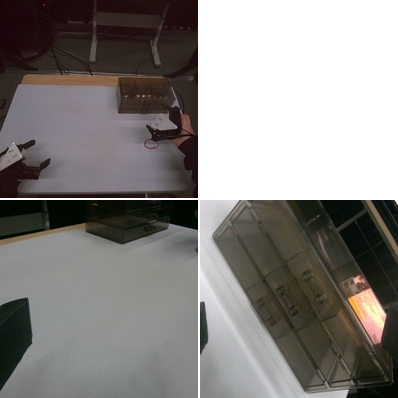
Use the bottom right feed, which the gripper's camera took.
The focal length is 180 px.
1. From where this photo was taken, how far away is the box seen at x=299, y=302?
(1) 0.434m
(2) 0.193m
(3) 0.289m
2
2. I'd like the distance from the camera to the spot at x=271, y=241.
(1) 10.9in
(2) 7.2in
2
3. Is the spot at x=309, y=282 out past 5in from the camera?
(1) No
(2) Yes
2
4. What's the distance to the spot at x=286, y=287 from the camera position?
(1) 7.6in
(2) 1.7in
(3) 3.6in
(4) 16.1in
1
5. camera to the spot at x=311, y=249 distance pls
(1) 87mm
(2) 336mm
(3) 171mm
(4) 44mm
3
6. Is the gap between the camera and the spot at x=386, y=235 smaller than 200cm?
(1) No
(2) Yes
2
